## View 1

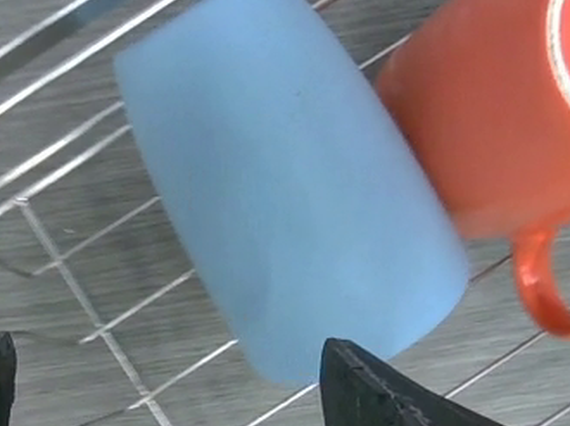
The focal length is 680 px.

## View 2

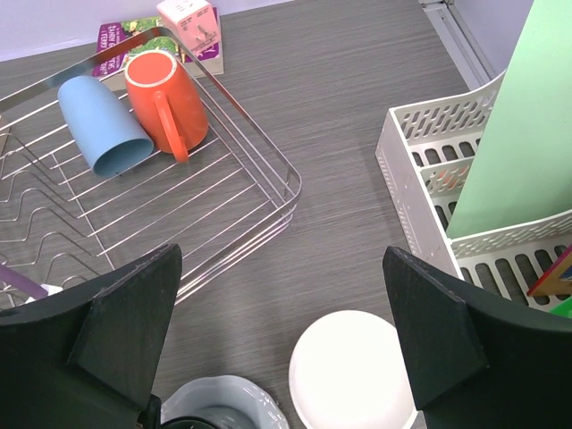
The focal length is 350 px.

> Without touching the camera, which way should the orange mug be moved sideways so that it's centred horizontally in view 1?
left
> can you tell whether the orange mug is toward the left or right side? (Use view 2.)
left
